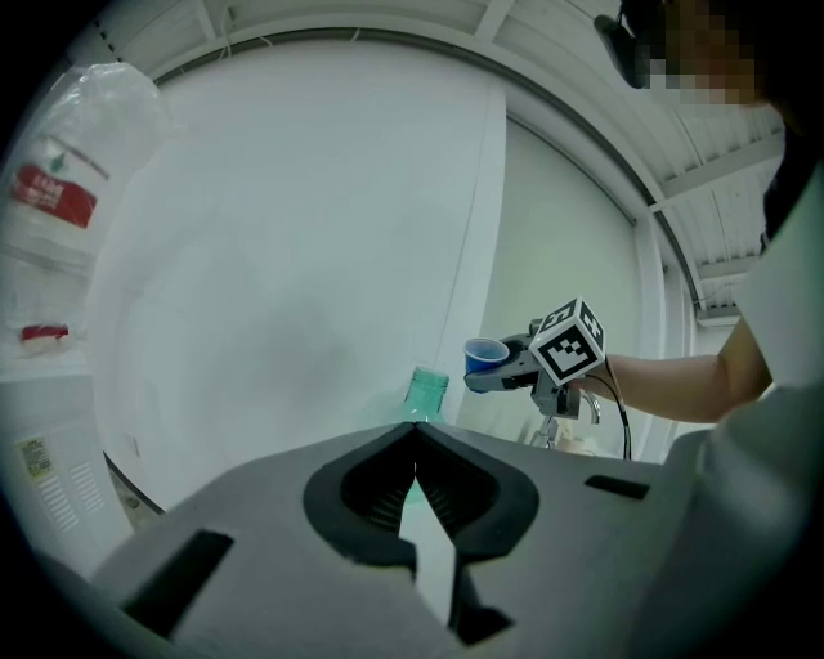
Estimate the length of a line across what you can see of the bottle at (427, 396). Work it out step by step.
Real size ≈ 6.0 cm
Edge pixels: (407, 392), (442, 400)
Size in pixels = √((442 − 407)² + (400 − 392)²) = 36 px
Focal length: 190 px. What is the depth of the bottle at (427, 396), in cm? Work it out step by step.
Depth = focal length × real size ÷ size in pixels = 190 × 6.0 ÷ 36 = 31.7 cm
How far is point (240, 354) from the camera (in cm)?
36.4
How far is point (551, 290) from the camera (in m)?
0.701
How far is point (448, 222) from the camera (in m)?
0.462
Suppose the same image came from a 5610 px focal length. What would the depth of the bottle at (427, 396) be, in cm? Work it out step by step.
Depth = focal length × real size ÷ size in pixels = 5610 × 6.0 ÷ 36 = 935.0 cm
